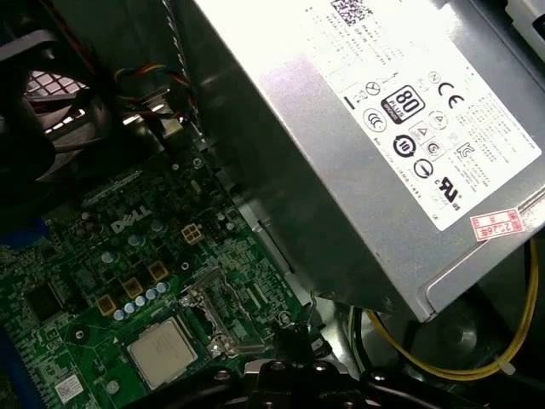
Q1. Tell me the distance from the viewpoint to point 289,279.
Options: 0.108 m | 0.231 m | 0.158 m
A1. 0.231 m

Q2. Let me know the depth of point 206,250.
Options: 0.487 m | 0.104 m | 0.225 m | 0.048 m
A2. 0.225 m

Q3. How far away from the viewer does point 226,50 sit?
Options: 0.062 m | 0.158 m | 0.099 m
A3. 0.099 m

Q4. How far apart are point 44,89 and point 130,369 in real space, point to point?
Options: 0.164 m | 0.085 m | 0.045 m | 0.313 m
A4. 0.164 m

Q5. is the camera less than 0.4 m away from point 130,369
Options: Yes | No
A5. Yes

